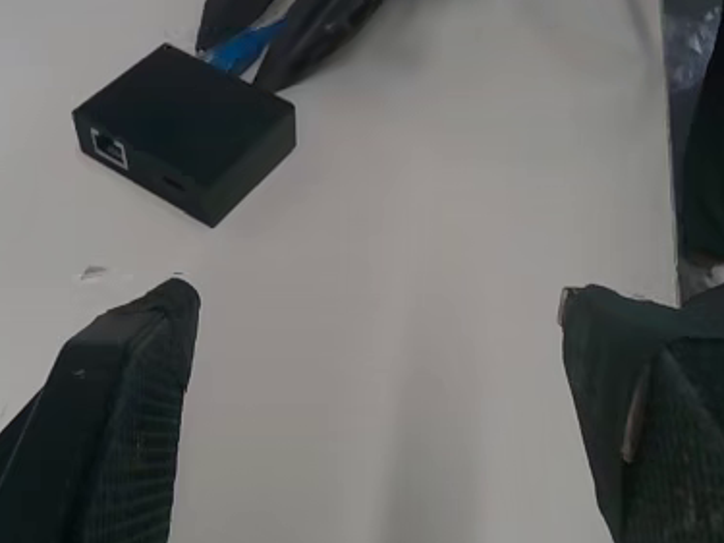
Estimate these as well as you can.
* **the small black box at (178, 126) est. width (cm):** 5.7
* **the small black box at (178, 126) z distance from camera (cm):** 22.8
